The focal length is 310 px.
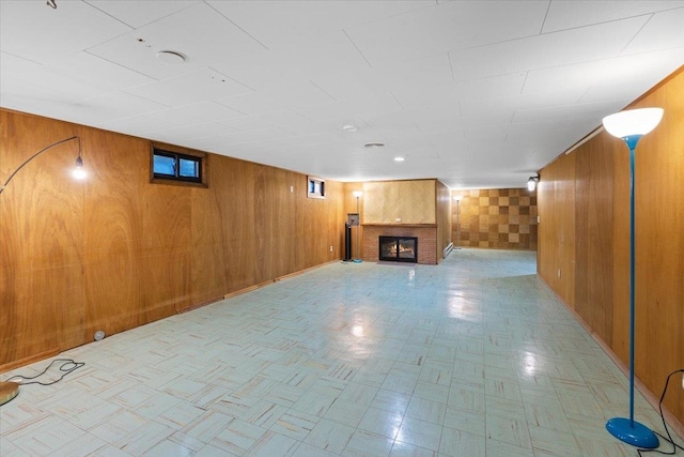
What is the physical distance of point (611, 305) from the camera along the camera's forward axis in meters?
3.10

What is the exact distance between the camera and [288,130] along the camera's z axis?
3.63 metres

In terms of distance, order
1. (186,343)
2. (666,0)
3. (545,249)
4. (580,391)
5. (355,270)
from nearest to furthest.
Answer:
(666,0)
(580,391)
(186,343)
(545,249)
(355,270)

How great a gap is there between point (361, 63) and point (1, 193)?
3.48 meters

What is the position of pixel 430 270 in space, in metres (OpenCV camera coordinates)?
(2.28, 1.08, 7.98)

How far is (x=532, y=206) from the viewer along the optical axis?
11594 millimetres

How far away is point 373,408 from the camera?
2.32 meters

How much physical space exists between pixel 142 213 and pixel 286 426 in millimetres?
3368

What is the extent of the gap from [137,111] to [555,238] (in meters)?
6.37

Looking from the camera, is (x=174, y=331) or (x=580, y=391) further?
(x=174, y=331)

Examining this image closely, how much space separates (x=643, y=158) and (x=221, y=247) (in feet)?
17.7

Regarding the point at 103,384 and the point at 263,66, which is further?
the point at 103,384

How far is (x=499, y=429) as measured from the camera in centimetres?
208

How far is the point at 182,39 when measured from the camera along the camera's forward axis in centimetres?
171

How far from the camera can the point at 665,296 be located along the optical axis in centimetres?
218

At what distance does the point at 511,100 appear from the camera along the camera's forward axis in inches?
104

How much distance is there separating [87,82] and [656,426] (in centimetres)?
471

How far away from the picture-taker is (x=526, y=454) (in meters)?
1.86

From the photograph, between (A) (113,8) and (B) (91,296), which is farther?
(B) (91,296)

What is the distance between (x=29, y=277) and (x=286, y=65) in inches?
130

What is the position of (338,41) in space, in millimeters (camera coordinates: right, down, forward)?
(-21, -1057, 1745)

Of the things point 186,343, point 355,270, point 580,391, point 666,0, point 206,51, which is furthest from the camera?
point 355,270

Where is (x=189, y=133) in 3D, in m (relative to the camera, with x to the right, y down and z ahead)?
(-1.89, -1.18, 3.82)
